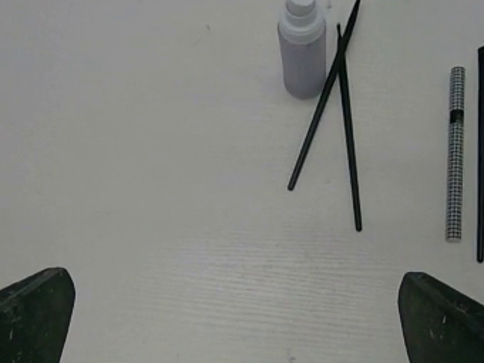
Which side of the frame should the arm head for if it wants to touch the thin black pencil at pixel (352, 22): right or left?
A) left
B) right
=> B) right
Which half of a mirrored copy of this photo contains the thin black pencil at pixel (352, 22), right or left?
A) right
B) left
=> B) left
